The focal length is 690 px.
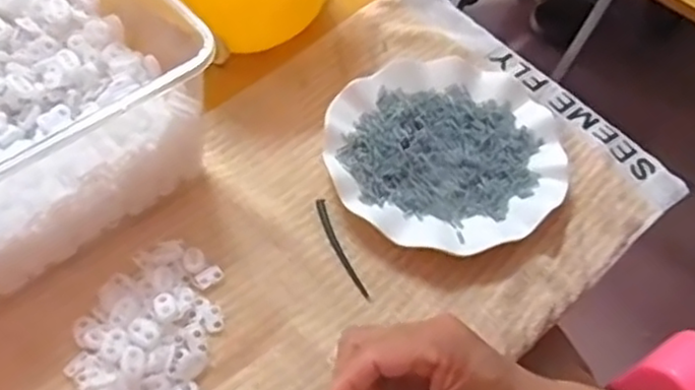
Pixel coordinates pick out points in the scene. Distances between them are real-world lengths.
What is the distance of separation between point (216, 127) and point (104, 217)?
13.4cm

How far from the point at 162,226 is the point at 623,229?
35.3 cm

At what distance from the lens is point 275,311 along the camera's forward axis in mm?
480

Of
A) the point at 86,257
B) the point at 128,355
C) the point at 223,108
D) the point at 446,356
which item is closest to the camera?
the point at 446,356

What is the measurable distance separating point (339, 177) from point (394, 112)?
80 mm

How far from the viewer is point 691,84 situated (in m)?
1.400

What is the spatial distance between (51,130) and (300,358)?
24.7cm

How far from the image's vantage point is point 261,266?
498 millimetres

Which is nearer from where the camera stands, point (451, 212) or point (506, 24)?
point (451, 212)

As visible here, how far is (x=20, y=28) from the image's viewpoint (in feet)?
1.705

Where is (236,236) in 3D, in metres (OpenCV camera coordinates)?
(-0.083, 0.031, 0.510)

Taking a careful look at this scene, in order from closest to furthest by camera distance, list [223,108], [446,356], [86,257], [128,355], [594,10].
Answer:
[446,356]
[128,355]
[86,257]
[223,108]
[594,10]

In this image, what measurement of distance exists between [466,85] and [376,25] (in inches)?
4.50

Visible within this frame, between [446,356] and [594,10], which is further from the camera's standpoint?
[594,10]

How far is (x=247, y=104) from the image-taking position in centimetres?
59.1

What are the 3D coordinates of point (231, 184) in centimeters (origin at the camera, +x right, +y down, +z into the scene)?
(-9.1, -0.8, 53.6)

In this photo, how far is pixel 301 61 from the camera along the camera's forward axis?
0.622 m

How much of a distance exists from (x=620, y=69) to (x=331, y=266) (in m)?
1.147

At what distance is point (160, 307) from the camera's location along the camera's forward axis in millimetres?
458

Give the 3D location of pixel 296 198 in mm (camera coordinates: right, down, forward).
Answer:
(-40, 3, 531)

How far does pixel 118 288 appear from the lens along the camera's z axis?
47.9cm

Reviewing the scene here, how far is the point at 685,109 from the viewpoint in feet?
4.622

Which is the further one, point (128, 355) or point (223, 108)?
point (223, 108)
